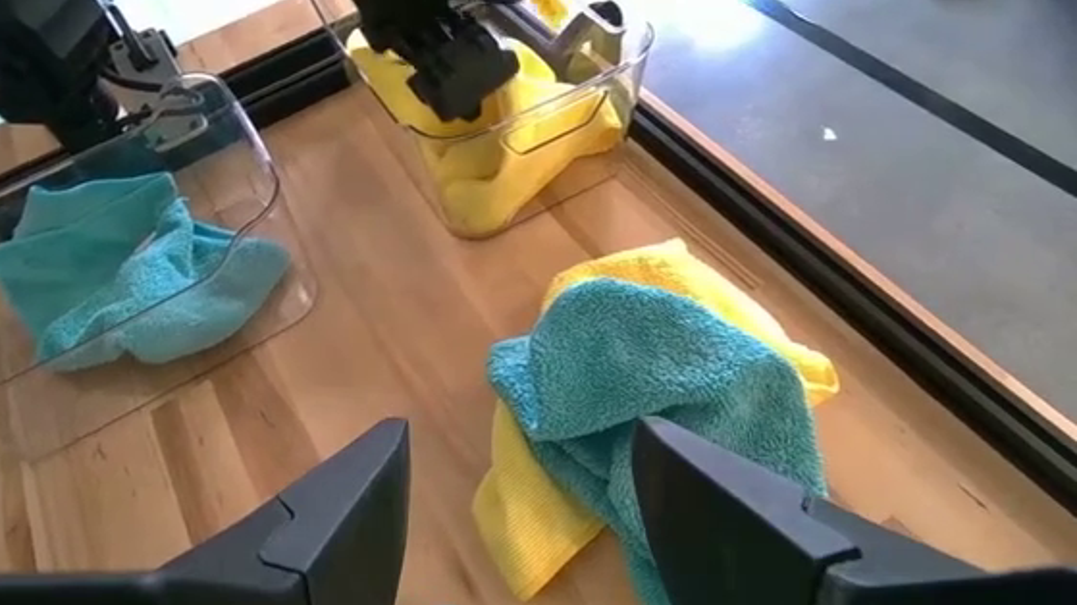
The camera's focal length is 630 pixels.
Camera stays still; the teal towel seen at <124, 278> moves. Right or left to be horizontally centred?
right
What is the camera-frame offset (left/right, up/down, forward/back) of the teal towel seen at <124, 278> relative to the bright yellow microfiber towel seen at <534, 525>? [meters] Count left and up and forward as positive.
0.263, 0.136, 0.087
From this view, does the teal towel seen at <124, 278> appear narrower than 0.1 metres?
no
